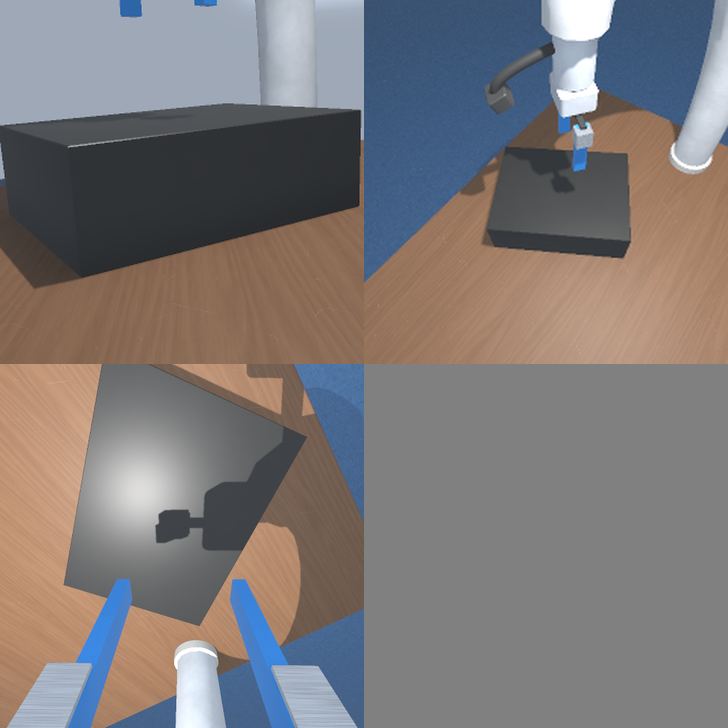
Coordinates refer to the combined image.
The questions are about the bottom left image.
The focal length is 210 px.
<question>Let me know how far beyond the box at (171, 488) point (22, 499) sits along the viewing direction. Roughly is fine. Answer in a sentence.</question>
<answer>The depth offset of point (22, 499) relative to the box at (171, 488) is 9 cm.</answer>
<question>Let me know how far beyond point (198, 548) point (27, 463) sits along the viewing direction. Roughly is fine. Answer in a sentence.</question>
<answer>The depth offset of point (27, 463) relative to point (198, 548) is 4 cm.</answer>
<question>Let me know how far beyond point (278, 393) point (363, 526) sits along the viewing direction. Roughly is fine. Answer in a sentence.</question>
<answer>The depth offset of point (363, 526) relative to point (278, 393) is 7 cm.</answer>
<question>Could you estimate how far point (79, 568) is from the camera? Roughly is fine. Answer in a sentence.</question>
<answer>Point (79, 568) is at a depth of 25 cm.</answer>
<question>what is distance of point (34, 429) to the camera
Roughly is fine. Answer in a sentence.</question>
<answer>The camera sees point (34, 429) at a depth of 27 cm.</answer>
